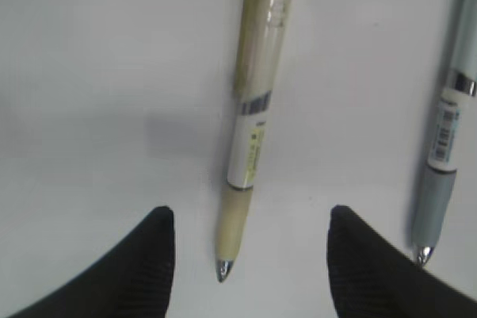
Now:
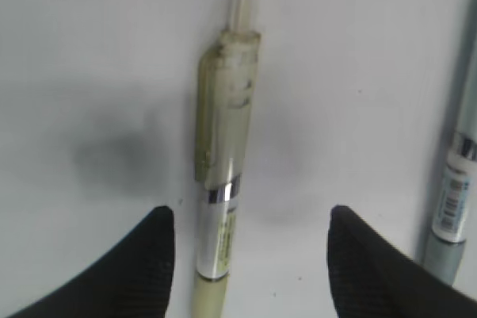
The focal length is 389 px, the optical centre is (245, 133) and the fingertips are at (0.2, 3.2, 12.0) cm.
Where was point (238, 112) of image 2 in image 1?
[274, 31]
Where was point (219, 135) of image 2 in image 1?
[257, 51]
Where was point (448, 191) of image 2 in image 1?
[441, 123]
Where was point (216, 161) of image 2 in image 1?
[252, 76]
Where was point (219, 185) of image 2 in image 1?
[252, 99]
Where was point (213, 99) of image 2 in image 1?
[254, 19]
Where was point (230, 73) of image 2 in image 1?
out of view
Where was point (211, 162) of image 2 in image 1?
[248, 78]
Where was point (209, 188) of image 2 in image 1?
[243, 101]
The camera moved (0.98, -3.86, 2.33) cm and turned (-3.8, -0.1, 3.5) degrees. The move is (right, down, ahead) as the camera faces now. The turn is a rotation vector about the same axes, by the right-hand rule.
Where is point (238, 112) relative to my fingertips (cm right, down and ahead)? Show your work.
Same point in image 1: (274, 31)
Lens distortion: small
Without the rotation = (274, 31) rotated by (3.8, 0.1, -3.5) degrees = (268, 1)
Parallax in y = 1 - 112 = -111 px
Pixels from centre = 1 - 133 = -132 px
Depth = (focal length * move down - pixels from centre * move ahead) / parallax = (389 * (-3.86) - (-132) * 2.33) / (-111) = (-1501.54 - (-307.56)) / (-111) = -1193.98 / (-111) = 10.8 cm
Right of the camera = (x - centre x) * depth / focal length = (238 - 245) * 10.8 / 389 = -0.2 cm
Down from the camera = (y - centre y) * depth / focal length = (112 - 133) * 10.8 / 389 = -0.6 cm
From the fingertips = (right, down, depth) - fingertips = (-0.2, -0.6, 10.8) - (0.2, 3.2, 12.0) = (-0.4, -3.8, -1.2) cm
If I closed now, would that point be between the fingertips? no
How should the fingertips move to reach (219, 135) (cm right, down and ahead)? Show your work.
Same point in image 1: (257, 51)
Lens distortion: small
Without the rotation = (257, 51) rotated by (3.8, 0.1, -3.5) degrees = (252, 23)
Parallax in y = 23 - 135 = -112 px
Pixels from centre = 23 - 133 = -110 px
Depth = (focal length * move down - pixels from centre * move ahead) / parallax = (389 * (-3.86) - (-110) * 2.33) / (-112) = (-1501.54 - (-256.3)) / (-112) = -1245.24 / (-112) = 11.1 cm
Right of the camera = (x - centre x) * depth / focal length = (219 - 245) * 11.1 / 389 = -0.7 cm
Down from the camera = (y - centre y) * depth / focal length = (135 - 133) * 11.1 / 389 = 0.1 cm
From the fingertips = (right, down, depth) - fingertips = (-0.7, 0.1, 11.1) - (0.2, 3.2, 12.0) = (-0.9, -3.1, -0.9) cm
If I closed now, would that point be between the fingertips? no
